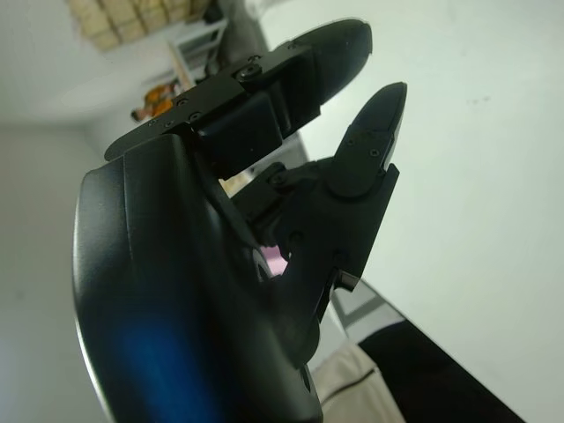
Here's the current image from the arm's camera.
- closest to lens, point [59, 380] or point [532, 198]: point [532, 198]
- point [486, 244] camera depth: 30 cm
- viewer distance to point [520, 354]: 33 cm
- front-most of point [410, 70], point [526, 400]: point [410, 70]
